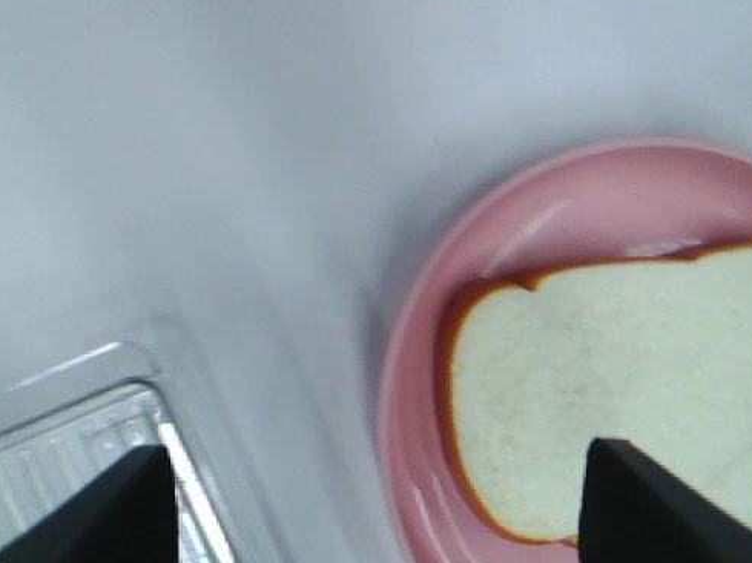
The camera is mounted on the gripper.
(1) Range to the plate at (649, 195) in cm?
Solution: roughly 28.3 centimeters
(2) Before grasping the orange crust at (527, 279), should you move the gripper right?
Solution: yes
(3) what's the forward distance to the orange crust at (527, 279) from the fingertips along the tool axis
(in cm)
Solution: roughly 15.2 centimeters
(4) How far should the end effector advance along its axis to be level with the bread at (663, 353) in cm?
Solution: roughly 14.3 centimeters
